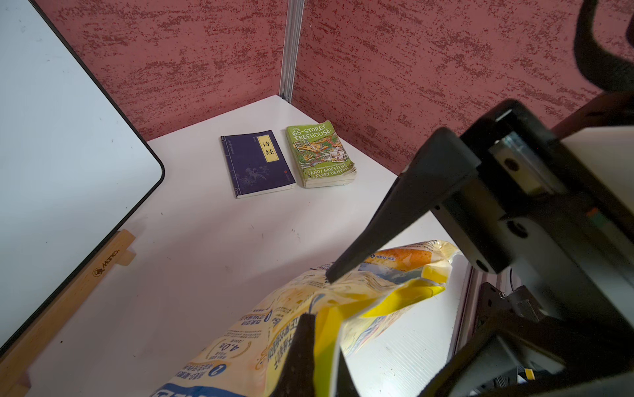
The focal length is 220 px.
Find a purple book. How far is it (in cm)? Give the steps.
Position in the image: (261, 174)
Edge pixels: (228, 169), (282, 155)
Apparent span = √((282 − 228)² + (169 − 155)²) = 56 px
Actual span ≈ 12.9 cm
Distance = focal length × actual span / apparent span = 220 × 12.9 / 56 = 50.7 cm
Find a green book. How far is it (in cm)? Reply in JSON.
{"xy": [327, 167], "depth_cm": 53.5}
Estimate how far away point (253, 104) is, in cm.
68.5
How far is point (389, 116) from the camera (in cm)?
63.4
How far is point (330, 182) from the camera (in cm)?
52.9
